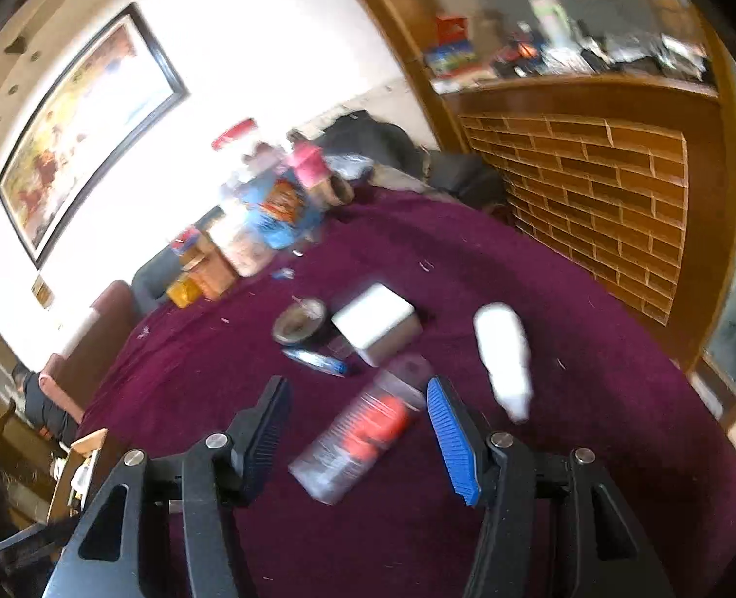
1. How do the spot at (x=165, y=261) and the spot at (x=454, y=265) compare, which is closer to the camera? Answer in a sentence.
The spot at (x=454, y=265) sits closer.
2. The spot at (x=471, y=166) is further than the spot at (x=463, y=514) by how much? I need it in cm. Tell me briefly.
Estimated 91.3 cm.
3. Give me the range from the camera to the spot at (x=429, y=249). I need it in cm. Tell me briefly.
Approximately 27.8 cm.
